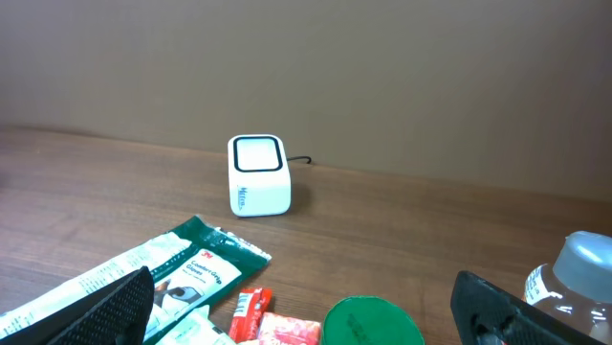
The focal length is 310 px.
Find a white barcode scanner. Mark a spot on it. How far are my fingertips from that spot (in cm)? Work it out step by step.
Where the fingertips would meet: pixel (302, 286), depth ≈ 9.5 cm
White barcode scanner: pixel (260, 180), depth ≈ 44.5 cm
Forward = object depth - fingertip depth = 44.5 - 9.5 = 35.0 cm
Right of the fingertips ≈ -6.0 cm
Down from the fingertips ≈ -2.2 cm
Straight-line distance = √(forward² + right² + down²) = √(35.0² + (-6.0)² + (-2.2)²) = 35.6 cm
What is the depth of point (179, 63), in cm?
61.4
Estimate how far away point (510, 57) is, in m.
0.499
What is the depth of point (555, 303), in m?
0.167
